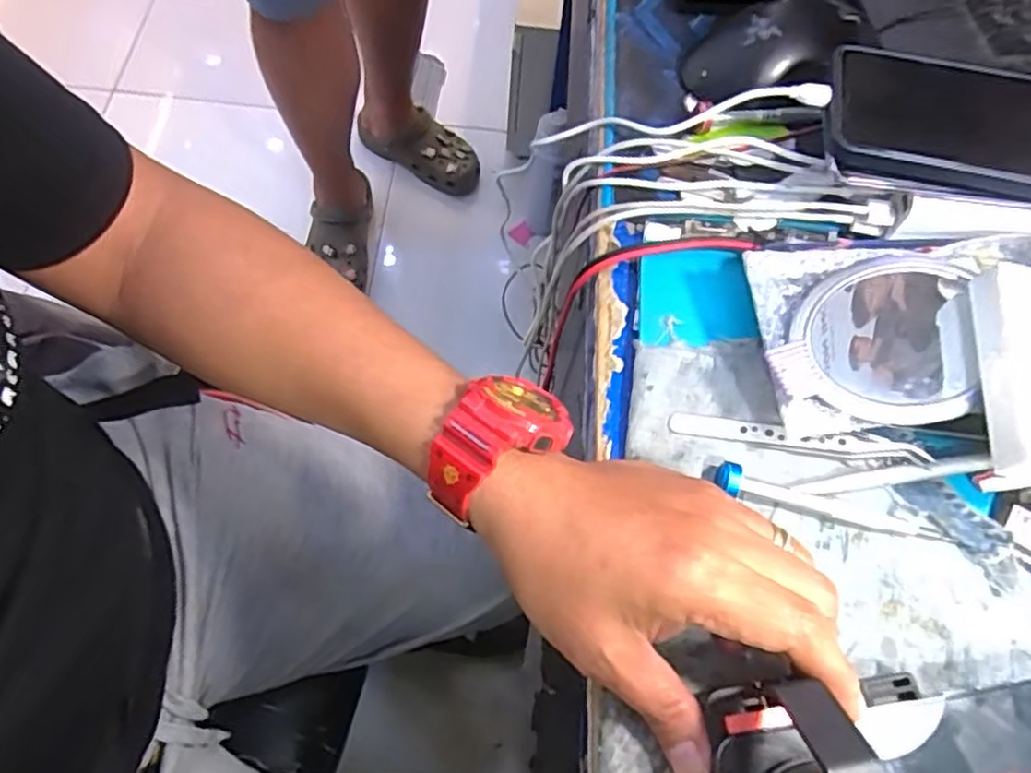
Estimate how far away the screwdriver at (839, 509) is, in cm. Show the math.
Edges: (719, 463), (949, 541)
True size across the line of sight ≈ 11.1 cm
Size in the image = √((949 - 719)² + (541 - 463)²) = 243 px
Focal length ≈ 690 px
Distance from the camera = focal length · true size / size in the image = 690 · 11.1 / 243 = 31.5 cm
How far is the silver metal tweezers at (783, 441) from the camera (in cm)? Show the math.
Edges: (667, 426), (929, 454)
True size across the line of sight ≈ 12.5 cm
Size in the image = √((929 - 667)² + (454 - 426)²) = 263 px
Distance from the camera = focal length · true size / size in the image = 690 · 12.5 / 263 = 32.8 cm
